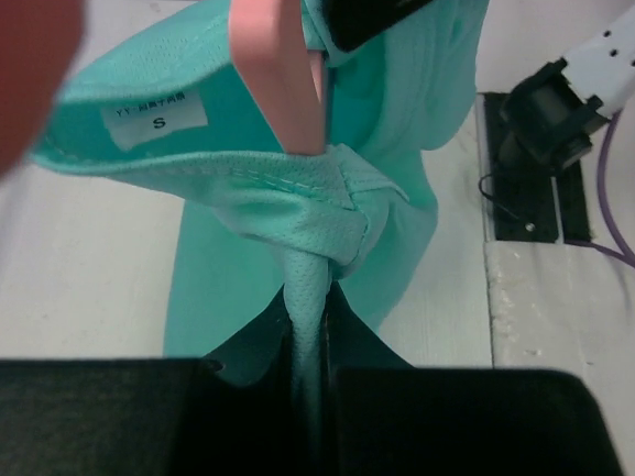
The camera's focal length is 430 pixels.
From this vantage point, how far off is point <11, 297>? Roughly is fine.
~0.48 meters.

Work out how far point <146, 76> is from the camera's viewpoint. Roughly is fine.
~0.11 meters.

Which one is farther, camera-wise: point <76, 206> or point <502, 333>?
Point <76, 206>.

Point <245, 208> is how far from the camera? Roughly is fine.
~0.10 meters.

Tell me the distance from the viewpoint to point <293, 174>. Roughly is fine.
~0.10 meters.

